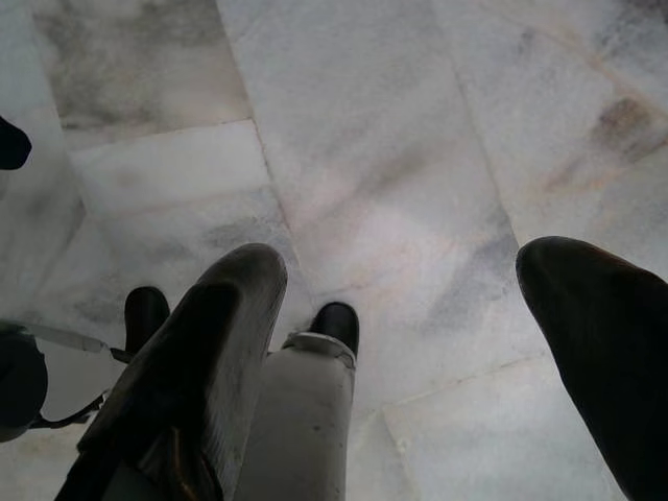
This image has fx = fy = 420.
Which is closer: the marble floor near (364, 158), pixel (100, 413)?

Comparing how far the marble floor near (364, 158) and pixel (100, 413) are from the camera, the nearer is pixel (100, 413).

